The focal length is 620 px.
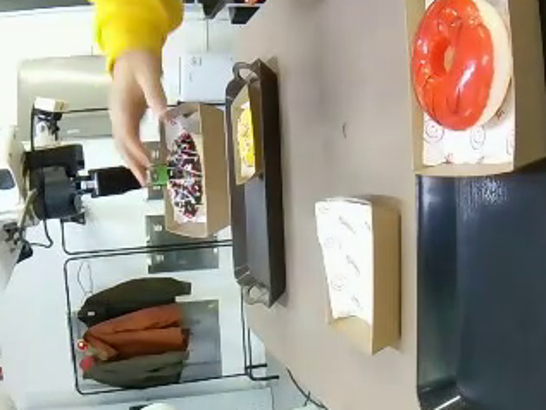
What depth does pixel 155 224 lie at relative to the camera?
443.9 centimetres

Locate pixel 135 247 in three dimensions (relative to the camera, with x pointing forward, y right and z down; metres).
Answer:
(4.399, -0.985, 0.290)

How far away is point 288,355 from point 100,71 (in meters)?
3.872

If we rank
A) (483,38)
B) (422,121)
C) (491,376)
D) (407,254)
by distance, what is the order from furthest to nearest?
(407,254) → (422,121) → (491,376) → (483,38)

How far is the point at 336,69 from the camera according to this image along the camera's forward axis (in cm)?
70.2

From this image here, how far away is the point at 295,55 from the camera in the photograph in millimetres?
854

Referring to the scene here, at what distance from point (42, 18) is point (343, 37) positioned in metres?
4.265

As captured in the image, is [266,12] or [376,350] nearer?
[376,350]

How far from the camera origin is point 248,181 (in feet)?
3.407

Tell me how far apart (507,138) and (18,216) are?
515mm

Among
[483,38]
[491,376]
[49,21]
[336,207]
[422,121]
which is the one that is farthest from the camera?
[49,21]

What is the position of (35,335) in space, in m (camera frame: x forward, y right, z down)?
(4.228, -1.722, 0.906)

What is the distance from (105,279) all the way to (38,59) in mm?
1707

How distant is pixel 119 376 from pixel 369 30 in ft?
12.691

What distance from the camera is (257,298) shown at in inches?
41.79

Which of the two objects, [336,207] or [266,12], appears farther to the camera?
[266,12]

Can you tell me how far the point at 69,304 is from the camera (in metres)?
4.289

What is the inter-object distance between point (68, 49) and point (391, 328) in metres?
4.334

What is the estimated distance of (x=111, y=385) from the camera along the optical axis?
409.9 cm

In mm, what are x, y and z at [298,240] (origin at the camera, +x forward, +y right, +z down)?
(880, 36, 49)

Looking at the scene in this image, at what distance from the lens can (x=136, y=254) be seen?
440.4cm

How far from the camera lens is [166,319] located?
4154 mm
